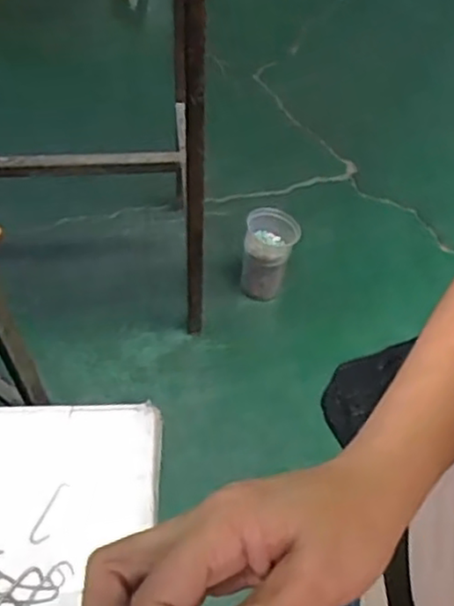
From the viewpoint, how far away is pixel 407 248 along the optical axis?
1685 mm

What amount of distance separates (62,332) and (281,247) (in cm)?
48.5

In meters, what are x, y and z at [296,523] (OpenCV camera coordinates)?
(0.025, 0.078, 0.246)

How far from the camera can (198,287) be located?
1404 millimetres

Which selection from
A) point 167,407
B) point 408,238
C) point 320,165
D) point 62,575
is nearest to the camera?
point 62,575

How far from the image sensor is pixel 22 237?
1.578 meters

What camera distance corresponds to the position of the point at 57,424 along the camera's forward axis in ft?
1.617

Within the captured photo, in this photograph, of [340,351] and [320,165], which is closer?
[340,351]

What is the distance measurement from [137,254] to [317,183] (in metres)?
0.516

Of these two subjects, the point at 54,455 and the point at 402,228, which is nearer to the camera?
the point at 54,455

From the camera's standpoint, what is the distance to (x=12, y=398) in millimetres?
1270

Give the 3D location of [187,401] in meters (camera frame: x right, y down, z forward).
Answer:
(-0.074, 0.188, 1.324)

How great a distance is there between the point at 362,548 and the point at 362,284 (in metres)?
1.393

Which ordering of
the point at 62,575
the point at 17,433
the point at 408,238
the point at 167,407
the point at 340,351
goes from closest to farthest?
the point at 62,575, the point at 17,433, the point at 167,407, the point at 340,351, the point at 408,238

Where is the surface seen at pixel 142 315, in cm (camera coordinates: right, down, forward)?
(-18.4, 2.7, 150.7)

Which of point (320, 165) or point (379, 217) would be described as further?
point (320, 165)

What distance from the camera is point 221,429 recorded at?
1.308 meters

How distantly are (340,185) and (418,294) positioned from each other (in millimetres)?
370

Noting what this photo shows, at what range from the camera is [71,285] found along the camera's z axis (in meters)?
1.517

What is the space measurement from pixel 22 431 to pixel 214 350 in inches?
37.03

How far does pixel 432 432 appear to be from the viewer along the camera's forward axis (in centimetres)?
29.1

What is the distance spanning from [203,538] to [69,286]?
1.321 m

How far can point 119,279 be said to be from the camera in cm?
157.8
